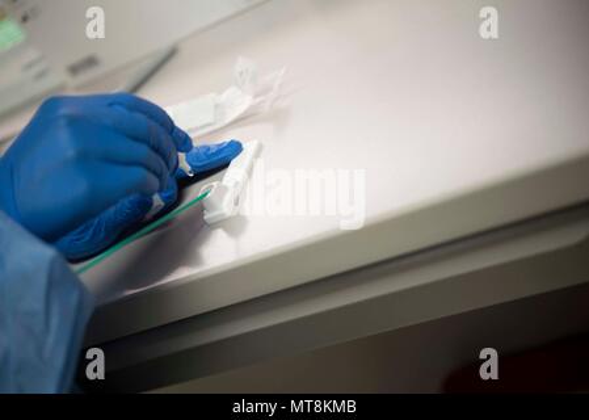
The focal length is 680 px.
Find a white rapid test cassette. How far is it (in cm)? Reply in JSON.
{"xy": [230, 187], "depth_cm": 46.6}
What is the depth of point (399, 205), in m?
0.39
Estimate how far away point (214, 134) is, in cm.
59.0
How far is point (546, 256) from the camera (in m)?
0.40
